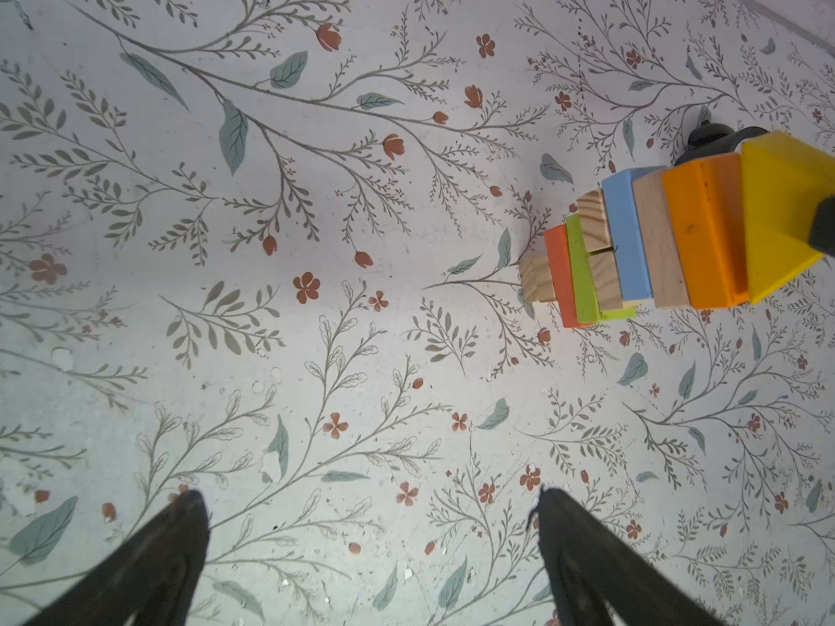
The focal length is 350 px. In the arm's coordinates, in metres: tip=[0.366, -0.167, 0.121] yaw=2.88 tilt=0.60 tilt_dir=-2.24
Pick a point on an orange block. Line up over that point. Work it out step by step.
Orange block: pixel (700, 183)
Going straight down, the gripper lands at: (321, 418)
Offset right in the image ≈ 0.140 m
Offset up in the image ≈ 0.102 m
Image right, in the arm's axes = (cos(yaw), sin(yaw)) = (cos(2.88), sin(2.88)) = (-0.966, 0.259)
Image up, in the arm's axes = (-sin(yaw), cos(yaw)) = (-0.259, -0.966)
Move = offset right × image right + offset up × image up = 0.140 × (-0.966, 0.259) + 0.102 × (-0.259, -0.966) = (-0.162, -0.062) m
Goal = tip + move = (0.366, -0.167) + (-0.162, -0.062) = (0.204, -0.229) m
Distance to move = √((-0.162)² + (-0.062)²) = 0.173 m
Lined up already (within 0.02 m)? 0.173 ≥ 0.02, so no
